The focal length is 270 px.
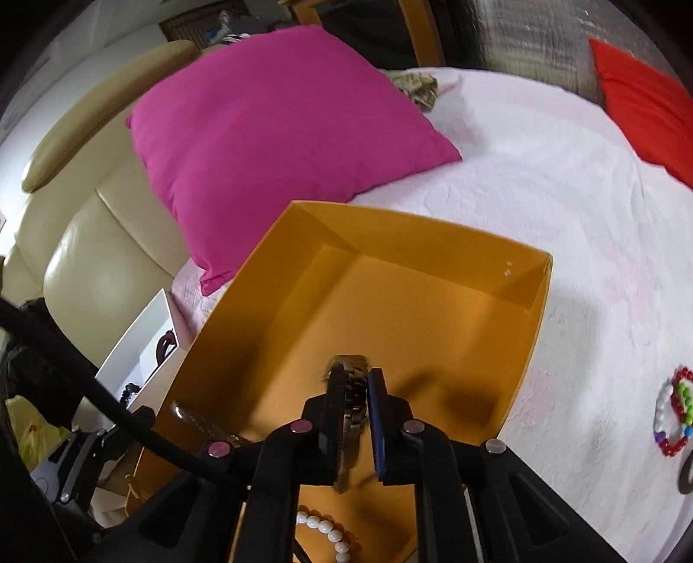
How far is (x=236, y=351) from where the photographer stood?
21.3 cm

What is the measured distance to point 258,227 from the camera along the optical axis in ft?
0.865

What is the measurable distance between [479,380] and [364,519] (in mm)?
117

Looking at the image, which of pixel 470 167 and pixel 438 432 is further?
pixel 470 167

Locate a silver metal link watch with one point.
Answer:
(353,390)

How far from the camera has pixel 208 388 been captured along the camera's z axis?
7.82 inches

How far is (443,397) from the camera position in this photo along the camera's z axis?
6.07 inches

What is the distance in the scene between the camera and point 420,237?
0.168 m

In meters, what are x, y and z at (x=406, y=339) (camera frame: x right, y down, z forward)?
(0.039, 0.024, 0.184)

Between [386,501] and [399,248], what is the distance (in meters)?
0.177

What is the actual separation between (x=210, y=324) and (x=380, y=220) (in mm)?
150

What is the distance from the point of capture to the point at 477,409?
0.143 m

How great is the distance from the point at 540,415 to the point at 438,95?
484 millimetres

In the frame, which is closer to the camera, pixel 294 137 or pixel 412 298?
pixel 412 298

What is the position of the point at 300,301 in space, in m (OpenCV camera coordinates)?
(-0.045, -0.003, 0.236)

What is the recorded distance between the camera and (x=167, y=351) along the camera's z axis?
0.817ft

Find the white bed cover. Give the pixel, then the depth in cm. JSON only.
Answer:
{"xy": [563, 195], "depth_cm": 21.1}

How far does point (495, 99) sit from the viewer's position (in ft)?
0.969
